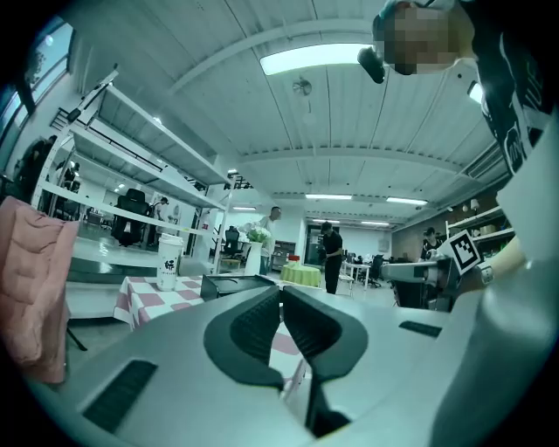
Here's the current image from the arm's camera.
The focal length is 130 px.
Input: Which of the two, the point at (x=297, y=264) or the box located at (x=237, y=285), is further from the camera?
Output: the point at (x=297, y=264)
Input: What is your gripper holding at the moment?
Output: Nothing that can be seen.
Input: From this vantage point, how far off is the point at (x=242, y=115)?
Output: 5.7 ft
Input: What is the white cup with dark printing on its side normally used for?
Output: It is normally used for holding a drink.
Input: Figure out the depth difference between the point at (x=368, y=267) and the closer point at (x=255, y=134)
Output: 4.7 ft
Input: From where the camera is, is the point at (x=217, y=148) the more distant one compared to the point at (x=259, y=229)? Answer yes or no.
Output: yes
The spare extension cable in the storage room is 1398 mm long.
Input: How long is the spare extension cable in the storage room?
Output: 1398 mm
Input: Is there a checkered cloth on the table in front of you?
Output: Yes, the table is covered with a checkered cloth.
